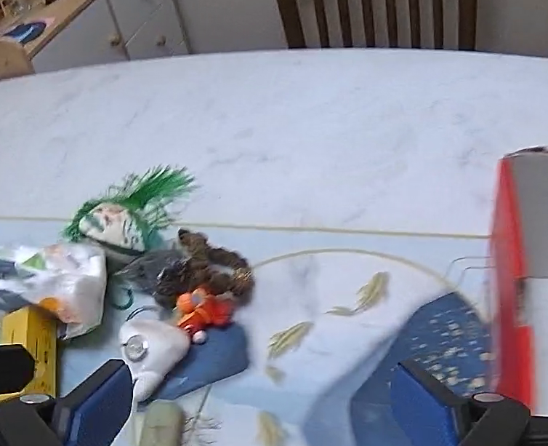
Is point column 232, row 38 at less than 110 centimeters from the camera? (yes/no)
no
Estimate how far from the lens point column 97, row 169 is. In cm, please. Tell me briefly.
55.7 centimeters.
What is the depth value of point column 421, row 358? In cm, please. Tell me briefly.
Looks like 33.6 centimeters.
Looking from the camera, how much further away is point column 113, row 228 than point column 262, row 430? In cm, please. Answer in a sentence.
The gap is 9.6 centimeters.
